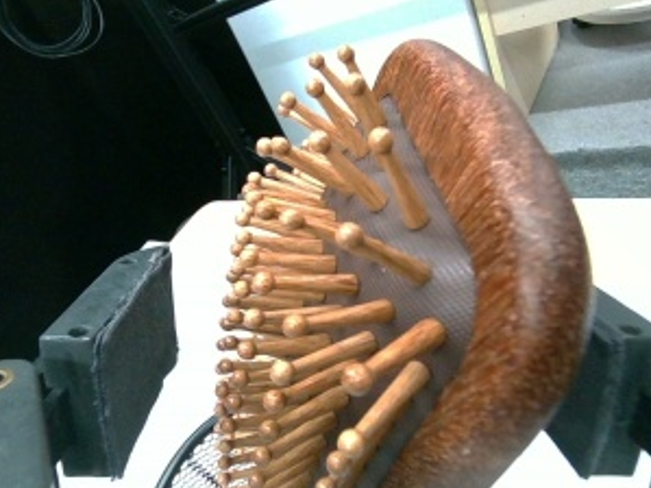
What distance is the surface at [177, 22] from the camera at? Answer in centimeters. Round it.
125 cm
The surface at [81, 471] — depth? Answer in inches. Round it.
3 in
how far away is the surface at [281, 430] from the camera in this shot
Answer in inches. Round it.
3 in
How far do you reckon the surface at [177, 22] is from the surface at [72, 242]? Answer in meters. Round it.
0.67 m
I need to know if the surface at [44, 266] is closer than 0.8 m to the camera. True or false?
false
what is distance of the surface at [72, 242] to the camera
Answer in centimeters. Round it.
126 cm
